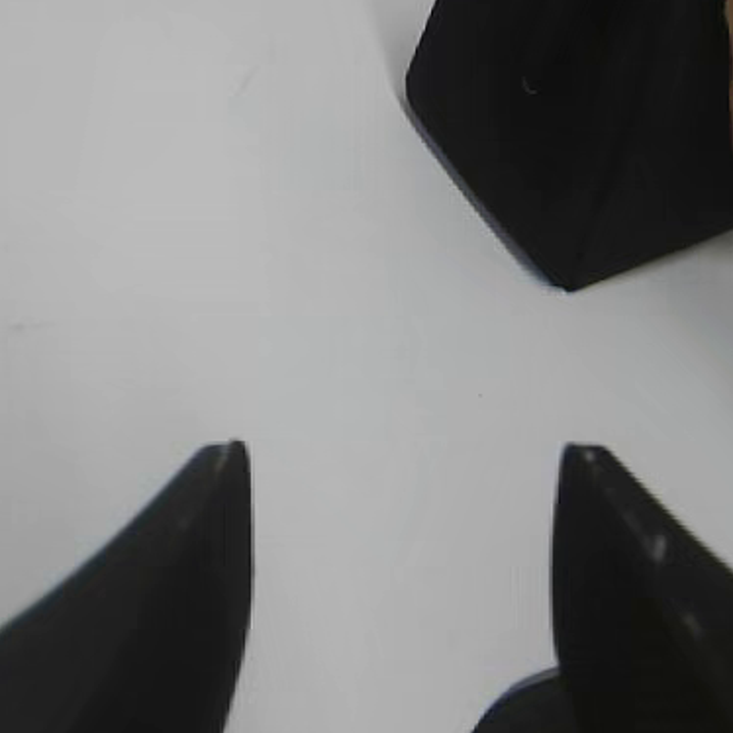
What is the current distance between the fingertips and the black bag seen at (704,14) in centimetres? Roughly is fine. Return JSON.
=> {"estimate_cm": 26}
